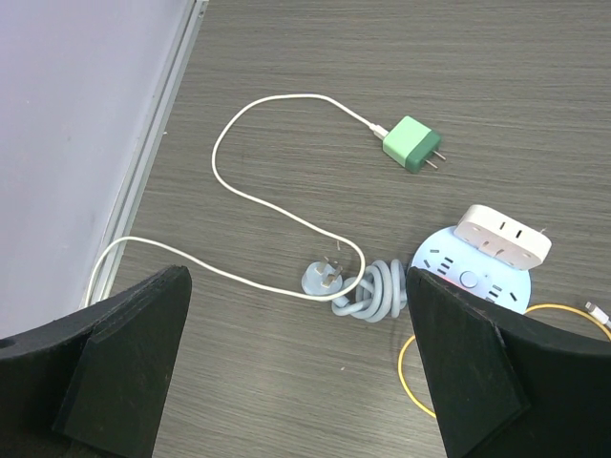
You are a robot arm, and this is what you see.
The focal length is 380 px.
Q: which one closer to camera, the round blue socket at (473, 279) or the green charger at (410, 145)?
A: The round blue socket.
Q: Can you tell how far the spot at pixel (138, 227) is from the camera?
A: 43.1 cm.
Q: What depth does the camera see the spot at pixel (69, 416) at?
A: 7.3 cm.
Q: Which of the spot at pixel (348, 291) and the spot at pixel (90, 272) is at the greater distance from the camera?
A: The spot at pixel (90, 272).
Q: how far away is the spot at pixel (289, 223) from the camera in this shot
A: 39.8 cm.
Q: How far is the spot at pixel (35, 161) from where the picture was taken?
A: 38.2 cm.
